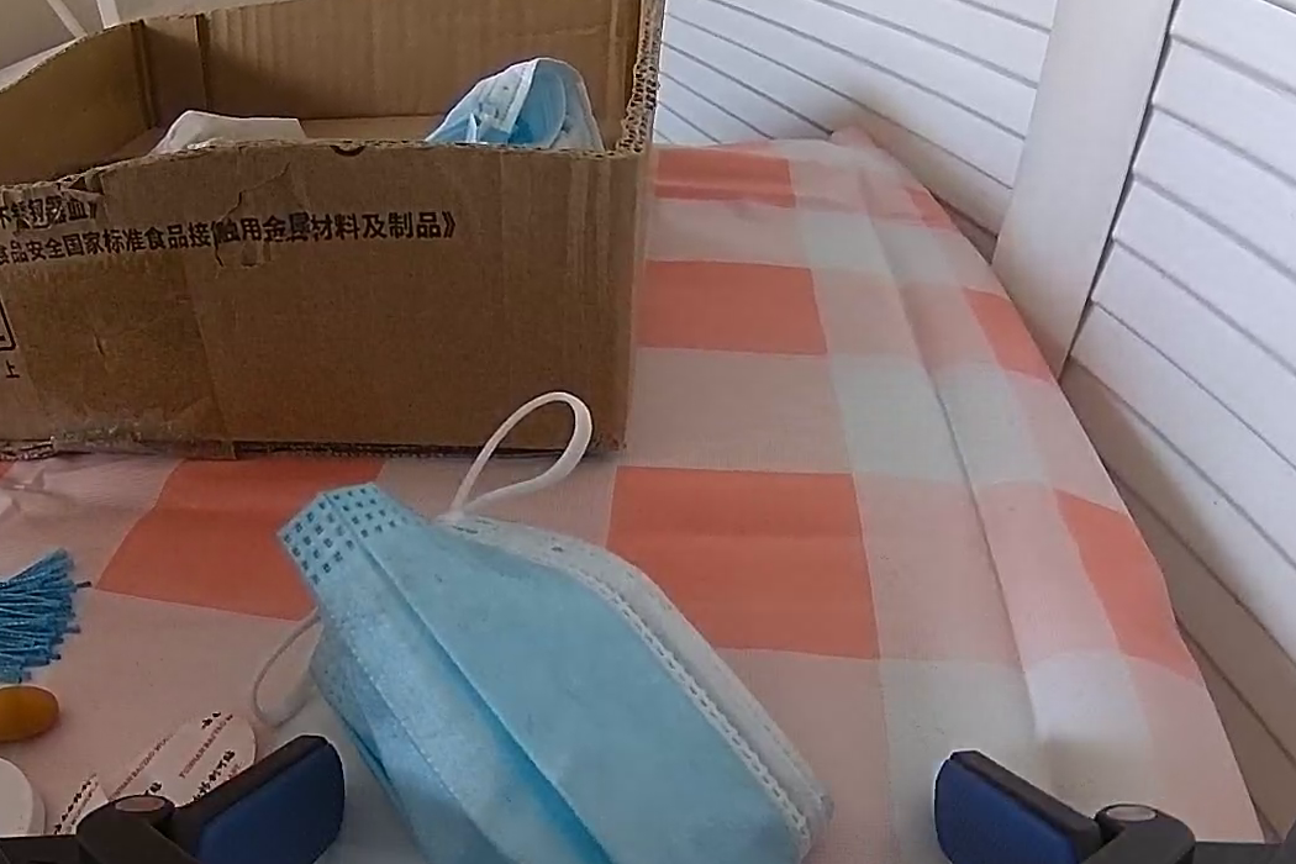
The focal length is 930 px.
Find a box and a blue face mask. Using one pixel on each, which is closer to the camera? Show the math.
Box: at (11, 282), depth ≈ 17.5 cm
Blue face mask: at (595, 788), depth ≈ 11.5 cm
Depths: 11.5 < 17.5
Closer to the camera: blue face mask
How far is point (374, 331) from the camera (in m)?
0.190
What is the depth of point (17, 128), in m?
0.274
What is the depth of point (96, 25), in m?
0.688
